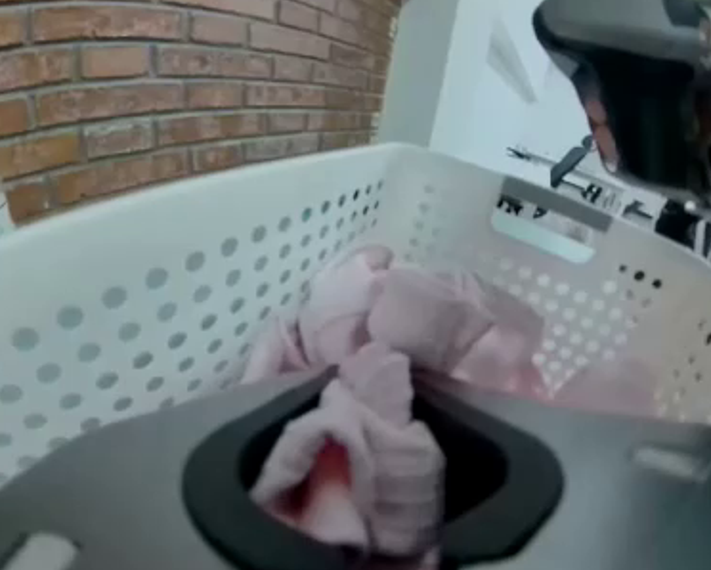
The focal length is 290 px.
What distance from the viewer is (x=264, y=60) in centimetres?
44.7

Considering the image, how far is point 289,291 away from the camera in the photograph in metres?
0.168

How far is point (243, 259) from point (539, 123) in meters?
5.695

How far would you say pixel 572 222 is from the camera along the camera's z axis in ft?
0.548

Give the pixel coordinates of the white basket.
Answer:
(106,322)

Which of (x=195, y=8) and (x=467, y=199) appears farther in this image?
(x=195, y=8)

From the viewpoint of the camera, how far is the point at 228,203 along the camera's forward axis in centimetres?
10.2

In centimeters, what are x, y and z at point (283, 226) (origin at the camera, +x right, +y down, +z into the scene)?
(-3.5, -2.8, 13.6)

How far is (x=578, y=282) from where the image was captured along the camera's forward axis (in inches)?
7.06

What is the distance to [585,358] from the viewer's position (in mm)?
194

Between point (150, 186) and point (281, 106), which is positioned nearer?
point (150, 186)

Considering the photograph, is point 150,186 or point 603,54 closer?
point 603,54

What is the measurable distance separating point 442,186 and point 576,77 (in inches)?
4.59

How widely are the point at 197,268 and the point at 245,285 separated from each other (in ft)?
0.100

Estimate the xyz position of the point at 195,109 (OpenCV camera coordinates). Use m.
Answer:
(-0.286, -0.296, 0.407)

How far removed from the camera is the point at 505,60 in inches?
64.43

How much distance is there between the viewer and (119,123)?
32.1 centimetres

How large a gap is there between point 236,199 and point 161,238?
1.25 inches
